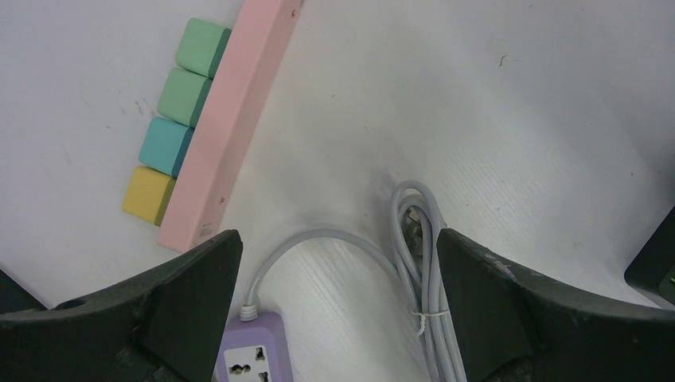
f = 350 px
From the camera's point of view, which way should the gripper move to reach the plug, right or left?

left

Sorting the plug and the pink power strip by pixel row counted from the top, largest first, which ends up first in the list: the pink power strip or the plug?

the plug

